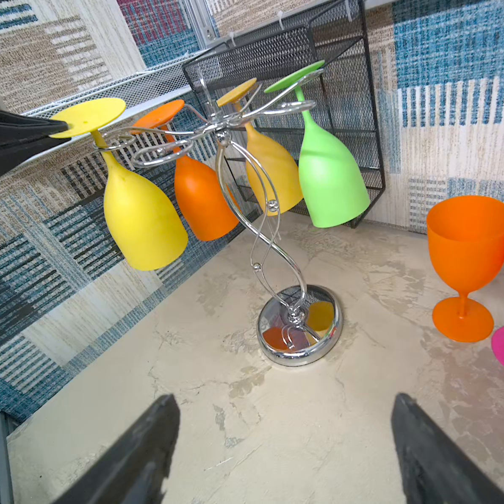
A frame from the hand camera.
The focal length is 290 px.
Operator: What lateral offset separates the orange cup at (469, 223) from the gripper's fingertips? Report lengths in centimeters. No need to be exact.
Robot: Right 23 centimetres
Operator: By how much should the gripper move forward to bring its tips level with the orange cup at (469, 223)? Report lengths in centimeters. No need to be exact.
Robot: About 27 centimetres
